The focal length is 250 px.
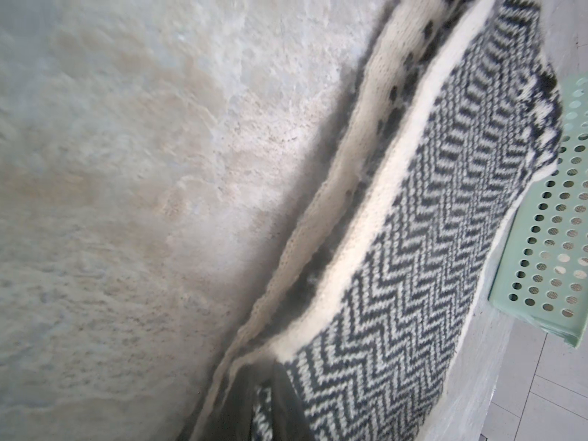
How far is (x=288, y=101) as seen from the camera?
3.77 inches

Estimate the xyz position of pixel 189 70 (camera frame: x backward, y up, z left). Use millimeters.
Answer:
(-71, 41, 31)

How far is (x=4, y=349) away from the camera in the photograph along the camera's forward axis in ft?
0.169

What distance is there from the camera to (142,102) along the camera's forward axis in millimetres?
64

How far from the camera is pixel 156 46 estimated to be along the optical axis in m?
0.065

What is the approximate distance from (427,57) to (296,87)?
0.202 feet

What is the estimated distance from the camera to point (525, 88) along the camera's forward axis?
191mm

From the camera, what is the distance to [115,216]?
63 millimetres

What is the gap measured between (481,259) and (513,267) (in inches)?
7.30

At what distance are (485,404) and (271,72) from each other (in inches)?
28.46

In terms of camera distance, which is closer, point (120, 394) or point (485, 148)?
point (120, 394)

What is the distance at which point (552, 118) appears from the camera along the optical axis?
227 millimetres

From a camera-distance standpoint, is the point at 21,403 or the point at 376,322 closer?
the point at 21,403

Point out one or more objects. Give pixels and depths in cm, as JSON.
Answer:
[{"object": "scarf", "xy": [417, 228], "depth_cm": 13.6}]

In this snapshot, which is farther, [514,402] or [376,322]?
[514,402]

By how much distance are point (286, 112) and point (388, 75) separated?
0.052 metres

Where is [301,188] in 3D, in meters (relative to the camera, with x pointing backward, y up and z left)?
(-0.107, 0.013, -0.003)

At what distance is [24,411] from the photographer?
5.5 cm
